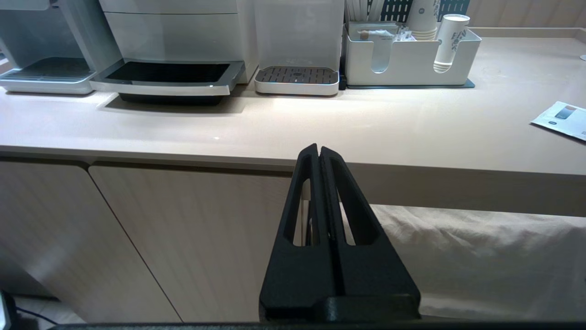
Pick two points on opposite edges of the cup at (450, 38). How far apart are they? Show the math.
Real span ≈ 4.9 cm
Edges: (437, 34), (459, 41)
Span in the image = √((459 - 437)² + (41 - 34)²) = 23 px
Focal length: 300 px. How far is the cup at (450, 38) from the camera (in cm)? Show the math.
Depth = focal length × real span / span in the image = 300 × 4.9 / 23 = 63.9 cm
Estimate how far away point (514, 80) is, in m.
0.712
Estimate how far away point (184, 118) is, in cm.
60.2
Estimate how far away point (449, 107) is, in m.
0.617
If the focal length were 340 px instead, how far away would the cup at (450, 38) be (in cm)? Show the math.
Depth = focal length × real span / span in the image = 340 × 4.9 / 23 = 72.4 cm
